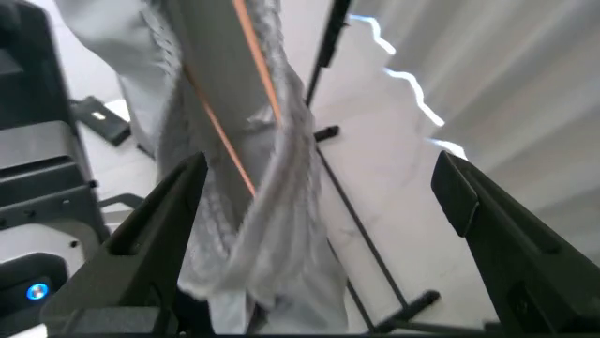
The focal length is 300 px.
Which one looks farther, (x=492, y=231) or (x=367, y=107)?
(x=367, y=107)

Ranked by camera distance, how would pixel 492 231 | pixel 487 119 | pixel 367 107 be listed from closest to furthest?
pixel 492 231, pixel 487 119, pixel 367 107

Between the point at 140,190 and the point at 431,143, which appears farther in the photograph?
the point at 431,143

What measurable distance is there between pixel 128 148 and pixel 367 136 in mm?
944

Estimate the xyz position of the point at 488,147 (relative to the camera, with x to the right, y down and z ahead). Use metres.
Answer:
(0.762, -0.081, 1.192)

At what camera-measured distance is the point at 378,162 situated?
4.127 ft

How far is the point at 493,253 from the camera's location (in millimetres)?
109

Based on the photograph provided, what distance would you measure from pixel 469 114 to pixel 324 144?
58.1 centimetres

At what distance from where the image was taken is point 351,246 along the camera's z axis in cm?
108.7

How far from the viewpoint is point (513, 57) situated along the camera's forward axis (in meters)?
0.98

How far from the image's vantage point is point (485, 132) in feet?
3.89

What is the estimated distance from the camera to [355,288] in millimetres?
1030

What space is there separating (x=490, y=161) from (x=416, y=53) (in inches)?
21.92

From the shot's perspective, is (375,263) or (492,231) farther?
(375,263)

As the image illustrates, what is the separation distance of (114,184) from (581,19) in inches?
58.17

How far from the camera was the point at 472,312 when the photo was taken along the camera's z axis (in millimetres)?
1062

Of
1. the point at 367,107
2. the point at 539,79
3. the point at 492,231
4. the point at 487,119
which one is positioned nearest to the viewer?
the point at 492,231

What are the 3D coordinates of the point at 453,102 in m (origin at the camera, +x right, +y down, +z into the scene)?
(0.662, -0.277, 1.274)

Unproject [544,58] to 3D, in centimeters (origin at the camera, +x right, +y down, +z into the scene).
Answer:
(74.7, -33.0, 90.2)

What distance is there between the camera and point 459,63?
3.863 ft

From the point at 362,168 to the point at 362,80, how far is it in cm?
46.1

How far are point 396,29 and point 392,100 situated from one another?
1.163ft

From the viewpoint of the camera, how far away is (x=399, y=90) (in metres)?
1.44
